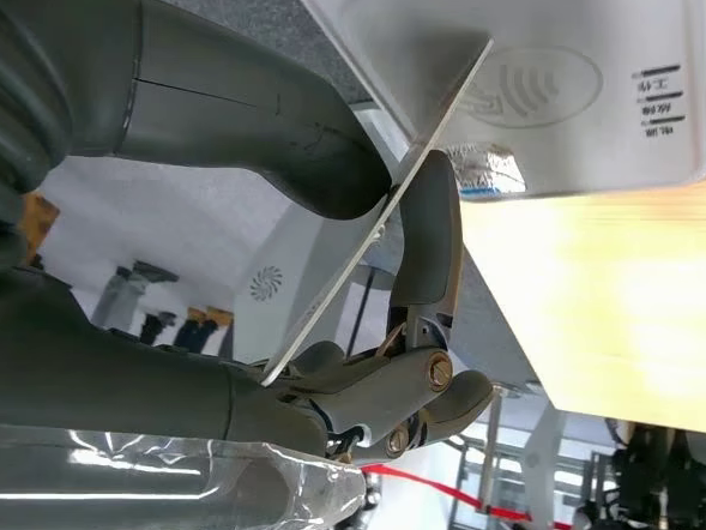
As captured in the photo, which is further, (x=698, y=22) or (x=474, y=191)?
(x=474, y=191)

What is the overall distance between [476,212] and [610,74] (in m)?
0.125

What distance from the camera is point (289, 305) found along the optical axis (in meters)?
1.207

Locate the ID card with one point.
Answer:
(376, 227)

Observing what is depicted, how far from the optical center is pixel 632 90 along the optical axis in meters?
0.113

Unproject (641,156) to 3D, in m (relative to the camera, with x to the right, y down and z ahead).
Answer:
(0.075, -0.028, 0.129)

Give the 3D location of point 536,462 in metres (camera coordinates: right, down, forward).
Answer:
(1.294, 1.389, 3.559)

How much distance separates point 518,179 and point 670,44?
57mm

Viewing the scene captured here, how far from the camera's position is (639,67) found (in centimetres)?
10.7

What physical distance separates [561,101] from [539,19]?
0.023 meters

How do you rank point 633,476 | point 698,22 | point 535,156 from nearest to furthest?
1. point 698,22
2. point 535,156
3. point 633,476

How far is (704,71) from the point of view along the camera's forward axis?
10.4cm

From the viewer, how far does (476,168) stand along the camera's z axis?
0.154 meters

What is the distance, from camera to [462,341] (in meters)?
3.314

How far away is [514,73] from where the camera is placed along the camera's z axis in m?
0.120

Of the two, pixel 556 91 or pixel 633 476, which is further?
pixel 633 476

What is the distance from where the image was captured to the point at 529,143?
0.452 feet

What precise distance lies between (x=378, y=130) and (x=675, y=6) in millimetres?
1326
